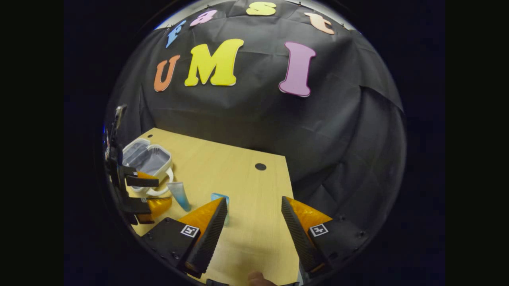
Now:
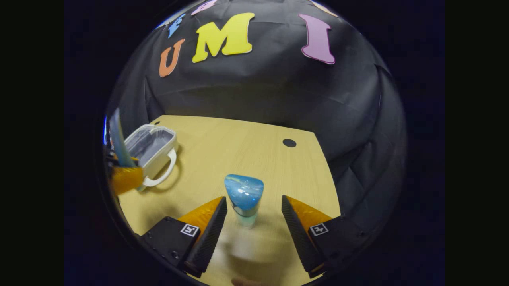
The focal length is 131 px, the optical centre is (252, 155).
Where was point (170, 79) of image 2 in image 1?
[163, 96]
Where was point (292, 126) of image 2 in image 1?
[267, 151]
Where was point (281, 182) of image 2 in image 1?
[252, 200]
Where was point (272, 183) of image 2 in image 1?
[245, 201]
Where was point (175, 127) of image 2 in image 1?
[167, 144]
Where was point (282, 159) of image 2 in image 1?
[254, 180]
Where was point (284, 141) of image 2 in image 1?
[257, 165]
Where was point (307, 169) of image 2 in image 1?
[273, 189]
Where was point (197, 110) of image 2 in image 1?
[185, 130]
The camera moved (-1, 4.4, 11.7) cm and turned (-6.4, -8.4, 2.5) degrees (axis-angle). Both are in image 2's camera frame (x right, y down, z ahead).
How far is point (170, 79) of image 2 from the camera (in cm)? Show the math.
Match in image 1: (163, 96)
Lens distortion: too large to triangulate
Estimated depth ≈ 51.1 cm
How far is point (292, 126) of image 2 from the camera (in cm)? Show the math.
Match in image 1: (267, 151)
Lens distortion: too large to triangulate
Estimated depth ≈ 62.7 cm
